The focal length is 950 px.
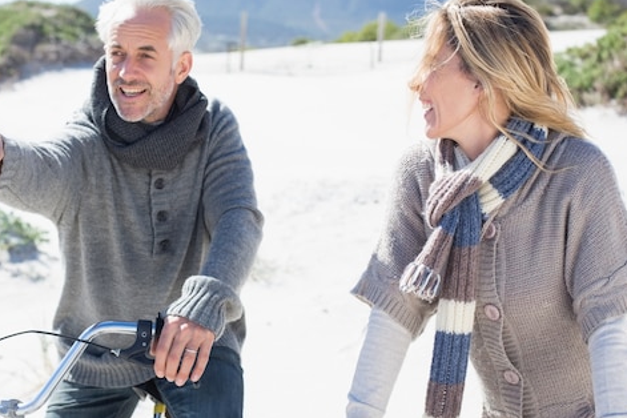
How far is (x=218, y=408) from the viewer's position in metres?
2.34

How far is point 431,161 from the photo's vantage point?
2.37 m

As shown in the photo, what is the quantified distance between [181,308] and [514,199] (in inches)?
31.5

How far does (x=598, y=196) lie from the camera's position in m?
2.17

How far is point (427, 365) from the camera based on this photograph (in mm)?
4810

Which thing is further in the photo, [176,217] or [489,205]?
[176,217]

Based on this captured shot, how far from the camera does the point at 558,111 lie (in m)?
2.25

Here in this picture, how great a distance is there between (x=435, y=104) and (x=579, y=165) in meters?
0.36

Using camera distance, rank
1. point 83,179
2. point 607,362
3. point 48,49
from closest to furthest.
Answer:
point 607,362 → point 83,179 → point 48,49

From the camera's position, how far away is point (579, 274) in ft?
7.08

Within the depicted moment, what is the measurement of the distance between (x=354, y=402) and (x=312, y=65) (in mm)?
14857

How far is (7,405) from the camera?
1.82 meters

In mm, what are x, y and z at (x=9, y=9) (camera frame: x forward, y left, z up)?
(18150, 5894, 3866)

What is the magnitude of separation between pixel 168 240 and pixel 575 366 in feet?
3.60

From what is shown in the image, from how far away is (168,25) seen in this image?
253cm

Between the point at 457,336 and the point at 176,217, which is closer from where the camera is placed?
the point at 457,336

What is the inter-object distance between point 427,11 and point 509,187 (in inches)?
19.7

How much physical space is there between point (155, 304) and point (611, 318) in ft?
3.90

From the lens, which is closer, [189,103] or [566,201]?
[566,201]

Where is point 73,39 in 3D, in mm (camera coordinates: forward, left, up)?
(17087, 4366, 3093)

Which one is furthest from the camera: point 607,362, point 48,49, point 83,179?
point 48,49

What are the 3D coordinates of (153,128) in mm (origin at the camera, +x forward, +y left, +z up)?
(2564, 435, 219)

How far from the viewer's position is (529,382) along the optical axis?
2.26 meters
